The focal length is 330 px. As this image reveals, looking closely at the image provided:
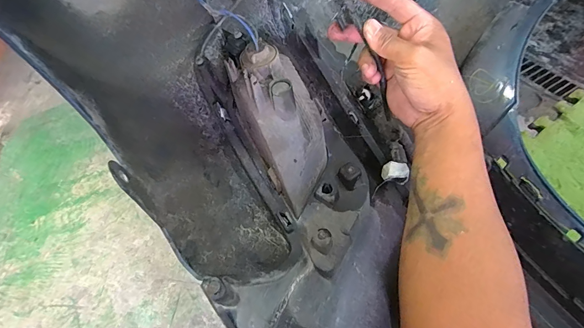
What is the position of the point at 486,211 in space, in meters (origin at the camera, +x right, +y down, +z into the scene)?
(0.168, 0.041, 0.282)

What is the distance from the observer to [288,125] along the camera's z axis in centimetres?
32.6

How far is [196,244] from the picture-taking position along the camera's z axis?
29.4 centimetres

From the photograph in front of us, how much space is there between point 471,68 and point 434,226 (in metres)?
0.232

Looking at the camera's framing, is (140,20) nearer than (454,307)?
No

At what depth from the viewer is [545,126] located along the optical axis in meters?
0.608

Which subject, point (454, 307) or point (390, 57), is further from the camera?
point (390, 57)

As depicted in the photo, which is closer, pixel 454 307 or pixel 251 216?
pixel 454 307

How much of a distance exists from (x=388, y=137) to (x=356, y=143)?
0.054 metres

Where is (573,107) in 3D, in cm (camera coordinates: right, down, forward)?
(56.9, -11.4, 65.8)

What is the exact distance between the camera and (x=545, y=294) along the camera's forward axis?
0.424 meters

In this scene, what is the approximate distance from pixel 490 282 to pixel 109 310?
64.84 inches

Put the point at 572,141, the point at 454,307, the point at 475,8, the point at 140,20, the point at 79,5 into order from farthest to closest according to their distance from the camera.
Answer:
the point at 572,141 → the point at 475,8 → the point at 140,20 → the point at 79,5 → the point at 454,307

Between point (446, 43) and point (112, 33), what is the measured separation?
12.62 inches

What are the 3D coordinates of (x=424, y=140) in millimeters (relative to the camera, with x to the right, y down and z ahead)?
(135, -24, 331)

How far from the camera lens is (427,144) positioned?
327 millimetres

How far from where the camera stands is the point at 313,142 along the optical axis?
348 mm

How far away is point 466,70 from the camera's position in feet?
1.343

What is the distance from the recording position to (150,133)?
315 millimetres

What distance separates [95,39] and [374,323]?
1.417ft

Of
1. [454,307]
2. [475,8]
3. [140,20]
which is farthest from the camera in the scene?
[475,8]

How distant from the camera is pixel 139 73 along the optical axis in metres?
0.329

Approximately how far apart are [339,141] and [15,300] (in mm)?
1876
